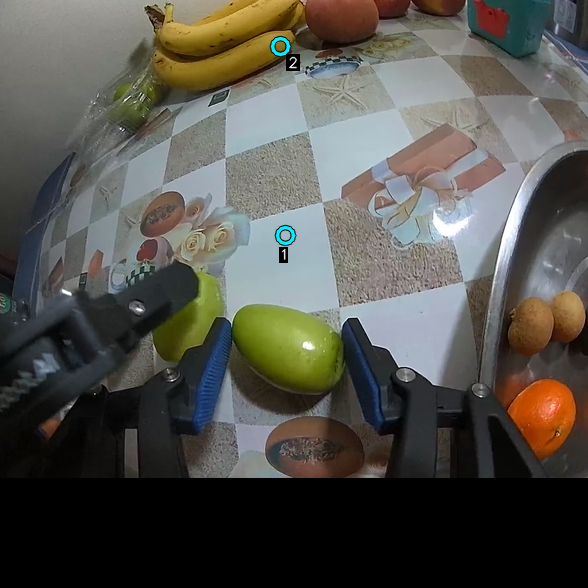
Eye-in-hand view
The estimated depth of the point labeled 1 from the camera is 16 centimeters.
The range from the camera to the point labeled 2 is 21 centimeters.
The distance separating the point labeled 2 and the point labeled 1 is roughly 20 centimeters.
